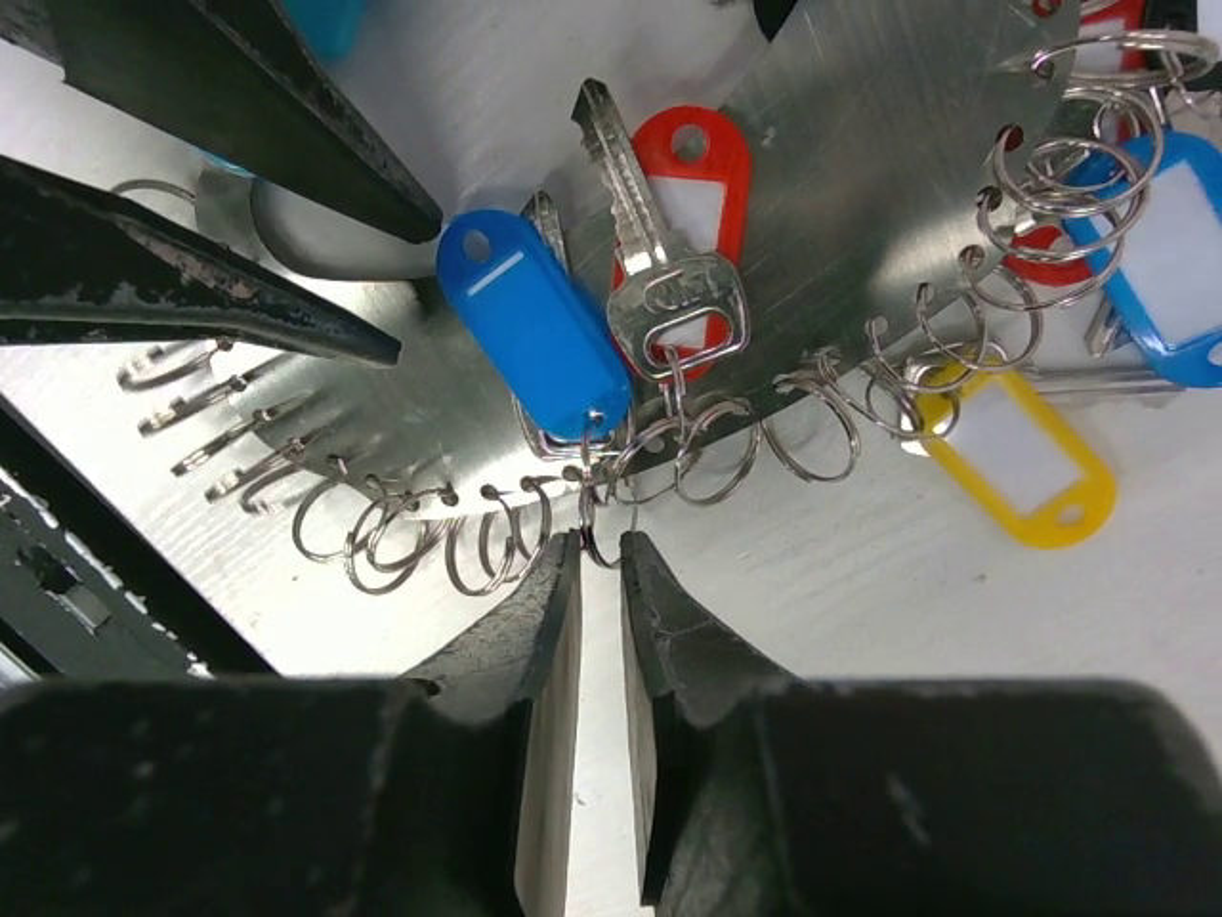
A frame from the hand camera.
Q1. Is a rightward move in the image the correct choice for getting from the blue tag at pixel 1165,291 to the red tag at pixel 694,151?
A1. No

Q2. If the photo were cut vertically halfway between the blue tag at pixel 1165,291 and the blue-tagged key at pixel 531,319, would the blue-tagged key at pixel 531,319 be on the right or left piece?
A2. Left

